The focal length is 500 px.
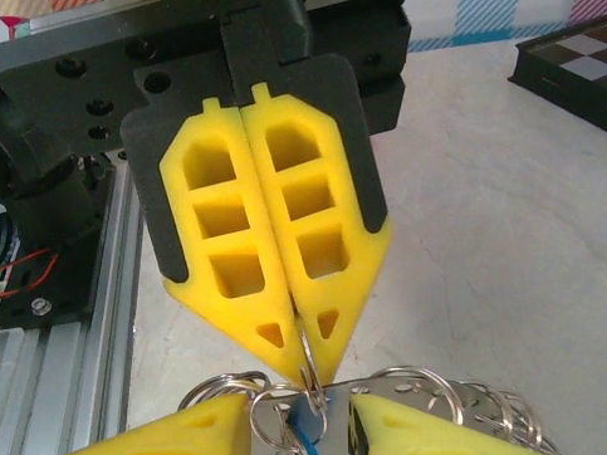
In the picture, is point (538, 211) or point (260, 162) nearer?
point (260, 162)

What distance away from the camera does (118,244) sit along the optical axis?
0.413 metres

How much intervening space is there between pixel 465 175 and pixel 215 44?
0.385 meters

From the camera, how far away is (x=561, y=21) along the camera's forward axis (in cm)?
73.0

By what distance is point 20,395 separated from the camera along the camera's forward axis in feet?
1.040

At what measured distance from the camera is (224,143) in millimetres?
104

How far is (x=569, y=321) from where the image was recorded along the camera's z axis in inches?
13.28

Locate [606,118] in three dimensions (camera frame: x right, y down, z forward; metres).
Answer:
(0.296, -0.106, 0.487)

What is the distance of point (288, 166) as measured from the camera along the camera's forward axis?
0.112 metres

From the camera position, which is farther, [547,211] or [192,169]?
[547,211]

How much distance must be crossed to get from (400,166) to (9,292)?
35.0 centimetres

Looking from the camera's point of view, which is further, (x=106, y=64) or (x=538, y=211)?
(x=538, y=211)

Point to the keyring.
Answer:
(486, 399)

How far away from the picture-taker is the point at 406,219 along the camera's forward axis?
420 millimetres

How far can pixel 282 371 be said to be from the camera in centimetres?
10.4

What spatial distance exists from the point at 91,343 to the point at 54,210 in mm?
109

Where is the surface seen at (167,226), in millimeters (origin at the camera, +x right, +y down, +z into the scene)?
(-28, 0, 103)

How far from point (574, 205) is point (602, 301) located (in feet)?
0.335
